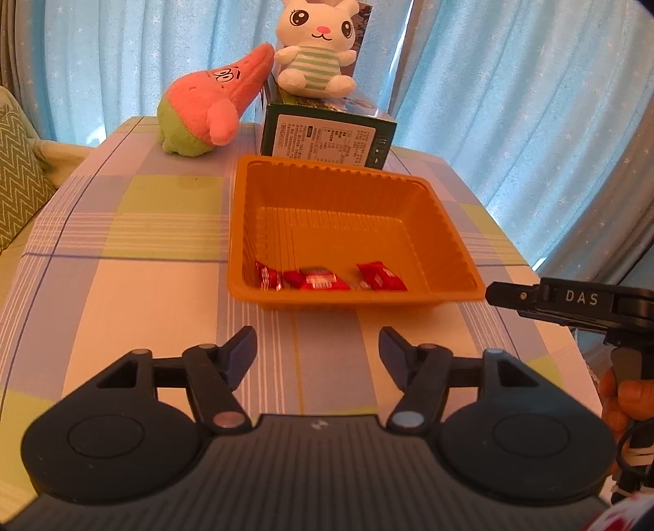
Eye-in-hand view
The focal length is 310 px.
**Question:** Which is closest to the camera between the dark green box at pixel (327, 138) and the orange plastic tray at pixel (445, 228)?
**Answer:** orange plastic tray

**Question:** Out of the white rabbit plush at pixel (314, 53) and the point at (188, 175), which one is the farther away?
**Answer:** point at (188, 175)

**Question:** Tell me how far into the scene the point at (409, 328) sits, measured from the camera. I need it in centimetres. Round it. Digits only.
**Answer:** 33

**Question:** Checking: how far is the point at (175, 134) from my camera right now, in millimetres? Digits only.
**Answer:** 418

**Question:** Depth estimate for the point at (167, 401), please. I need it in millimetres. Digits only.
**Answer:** 207

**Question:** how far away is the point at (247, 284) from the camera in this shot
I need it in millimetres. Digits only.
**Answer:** 257

